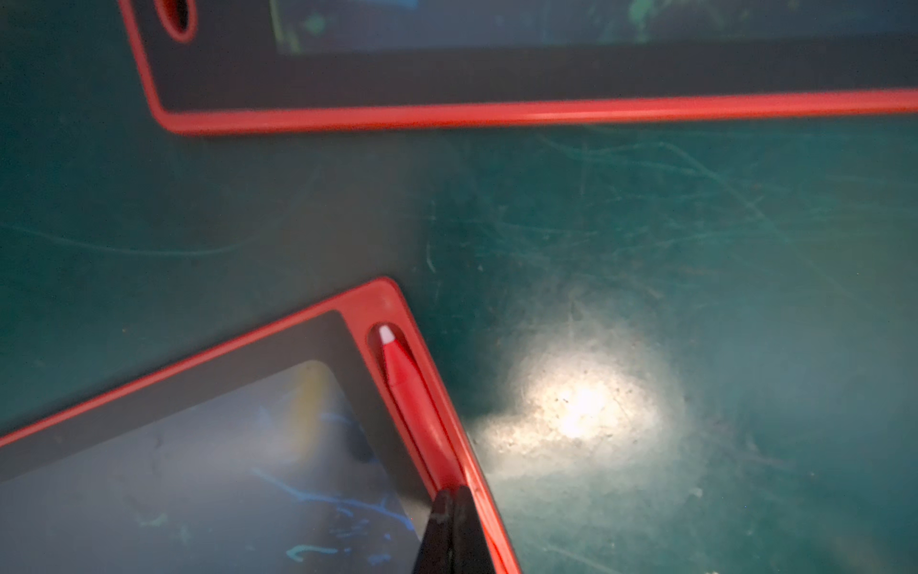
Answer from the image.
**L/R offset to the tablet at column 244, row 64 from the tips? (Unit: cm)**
4.3 cm left

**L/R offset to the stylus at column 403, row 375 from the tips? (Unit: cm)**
1.3 cm left

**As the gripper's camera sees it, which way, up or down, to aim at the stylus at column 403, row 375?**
up

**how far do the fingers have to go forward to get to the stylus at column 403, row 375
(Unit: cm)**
0.6 cm

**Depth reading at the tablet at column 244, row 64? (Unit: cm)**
6.5 cm

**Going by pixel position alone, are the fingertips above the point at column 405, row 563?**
yes

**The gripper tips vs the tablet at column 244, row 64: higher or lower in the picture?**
lower

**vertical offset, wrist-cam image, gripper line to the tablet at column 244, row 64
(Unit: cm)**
10.0 cm up

